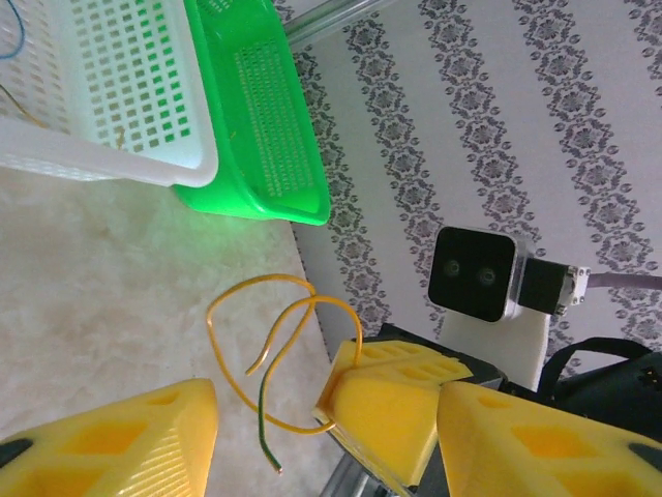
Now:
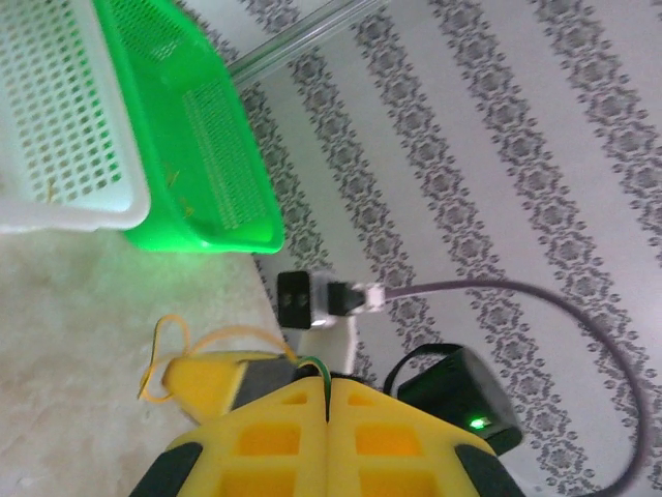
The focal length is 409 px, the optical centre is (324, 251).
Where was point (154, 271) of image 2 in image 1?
[203, 233]
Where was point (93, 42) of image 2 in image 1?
out of view
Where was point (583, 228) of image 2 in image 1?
[641, 229]
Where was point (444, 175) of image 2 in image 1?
[497, 161]
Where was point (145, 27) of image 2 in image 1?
out of view
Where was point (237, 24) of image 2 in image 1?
out of view
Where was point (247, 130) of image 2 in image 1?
[300, 95]
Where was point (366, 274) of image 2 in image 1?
[404, 256]
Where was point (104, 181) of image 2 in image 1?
[173, 135]
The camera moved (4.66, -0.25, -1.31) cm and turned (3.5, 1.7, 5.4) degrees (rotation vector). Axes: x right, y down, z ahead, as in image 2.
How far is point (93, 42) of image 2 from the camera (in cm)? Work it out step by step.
Same point in image 1: out of view, so can't triangulate
Estimated depth ≈ 36.1 cm
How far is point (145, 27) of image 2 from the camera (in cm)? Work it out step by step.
Same point in image 1: out of view, so can't triangulate
Estimated depth ≈ 56.5 cm
